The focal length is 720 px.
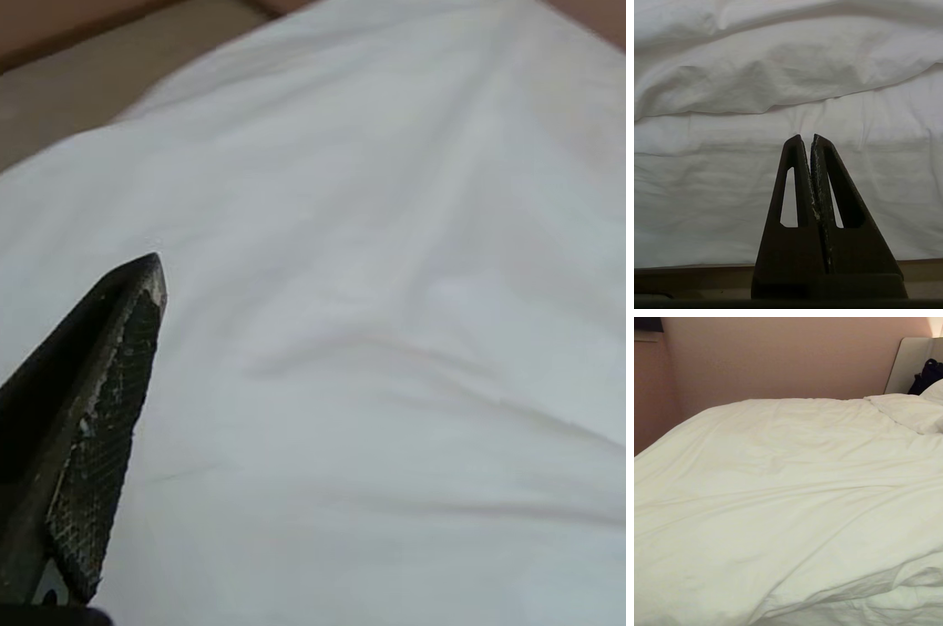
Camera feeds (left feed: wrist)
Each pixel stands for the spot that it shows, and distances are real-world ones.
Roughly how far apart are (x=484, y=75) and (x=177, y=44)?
4.088 ft

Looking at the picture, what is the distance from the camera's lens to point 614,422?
1.593ft

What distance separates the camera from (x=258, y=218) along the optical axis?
47.7cm

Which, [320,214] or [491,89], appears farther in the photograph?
[491,89]

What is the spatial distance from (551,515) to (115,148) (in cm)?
36.0

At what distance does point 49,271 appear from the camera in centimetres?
42.0

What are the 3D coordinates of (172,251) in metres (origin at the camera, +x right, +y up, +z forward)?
(-0.083, 0.037, 0.436)

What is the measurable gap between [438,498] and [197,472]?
0.407 ft

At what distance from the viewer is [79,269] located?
1.372 ft

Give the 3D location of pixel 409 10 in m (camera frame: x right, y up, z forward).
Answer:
(0.122, 0.381, 0.900)

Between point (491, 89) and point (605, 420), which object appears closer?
point (605, 420)

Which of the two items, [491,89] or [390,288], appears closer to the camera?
[390,288]

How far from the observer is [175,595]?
32.8cm

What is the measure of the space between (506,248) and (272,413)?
313mm

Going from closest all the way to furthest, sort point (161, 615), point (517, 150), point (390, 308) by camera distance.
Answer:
point (161, 615) < point (390, 308) < point (517, 150)

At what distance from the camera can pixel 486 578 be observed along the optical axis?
354 millimetres

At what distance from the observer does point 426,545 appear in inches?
13.99

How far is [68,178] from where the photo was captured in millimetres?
473

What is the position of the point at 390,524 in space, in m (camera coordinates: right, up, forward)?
(0.039, -0.105, 0.357)

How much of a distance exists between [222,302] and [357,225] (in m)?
0.15

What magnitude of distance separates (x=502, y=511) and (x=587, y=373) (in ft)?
0.59

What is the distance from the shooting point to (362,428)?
1.269ft

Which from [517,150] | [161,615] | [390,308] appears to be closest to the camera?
[161,615]
